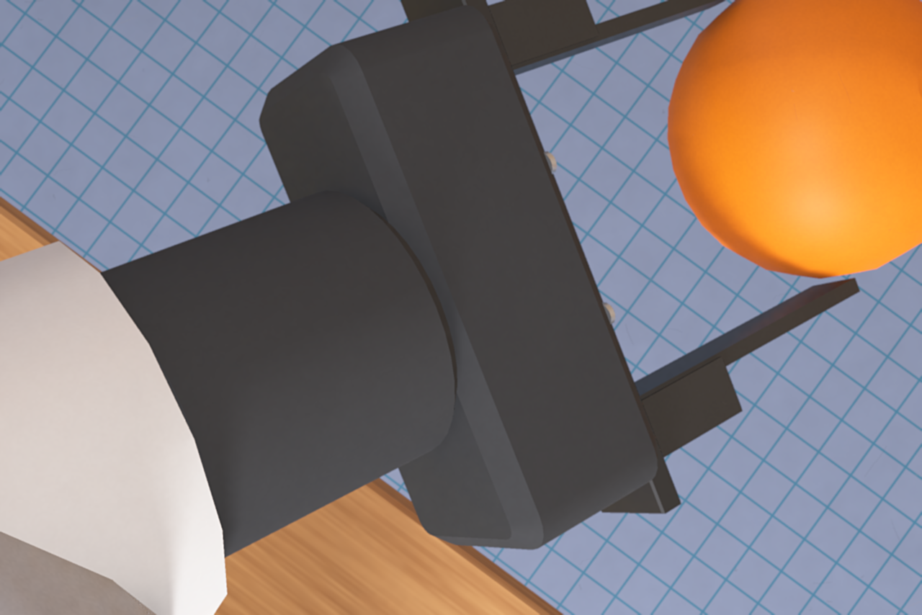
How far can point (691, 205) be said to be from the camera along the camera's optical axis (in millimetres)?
328

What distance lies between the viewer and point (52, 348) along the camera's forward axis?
19.8cm

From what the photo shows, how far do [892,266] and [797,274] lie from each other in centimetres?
114.1

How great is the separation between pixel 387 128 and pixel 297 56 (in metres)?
1.202

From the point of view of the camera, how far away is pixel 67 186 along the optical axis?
55.24 inches

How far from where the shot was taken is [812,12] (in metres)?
0.298

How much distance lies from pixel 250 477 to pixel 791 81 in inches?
6.17

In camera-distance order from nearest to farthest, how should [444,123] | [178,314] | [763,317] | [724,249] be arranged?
1. [178,314]
2. [444,123]
3. [763,317]
4. [724,249]

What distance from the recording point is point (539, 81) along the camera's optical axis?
55.39 inches

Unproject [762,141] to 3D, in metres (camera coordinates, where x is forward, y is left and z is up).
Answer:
(0.296, -0.070, 0.038)

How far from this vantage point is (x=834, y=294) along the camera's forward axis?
31.9 cm

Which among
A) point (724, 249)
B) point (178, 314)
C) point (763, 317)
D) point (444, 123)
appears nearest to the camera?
point (178, 314)

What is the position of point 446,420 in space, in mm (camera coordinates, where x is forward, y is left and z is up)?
(246, 3, -22)

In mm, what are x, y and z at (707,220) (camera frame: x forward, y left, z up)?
(322, -62, 22)

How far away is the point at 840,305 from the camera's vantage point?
4.584 ft

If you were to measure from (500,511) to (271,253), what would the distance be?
68mm

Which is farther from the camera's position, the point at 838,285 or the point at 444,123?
the point at 838,285

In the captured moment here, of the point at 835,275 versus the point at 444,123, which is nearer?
the point at 444,123

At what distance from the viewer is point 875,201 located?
0.297 metres

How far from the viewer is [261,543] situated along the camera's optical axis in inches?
18.35

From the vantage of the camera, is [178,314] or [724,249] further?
[724,249]

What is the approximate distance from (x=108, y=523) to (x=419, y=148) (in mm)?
93

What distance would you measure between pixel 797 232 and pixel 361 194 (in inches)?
4.47
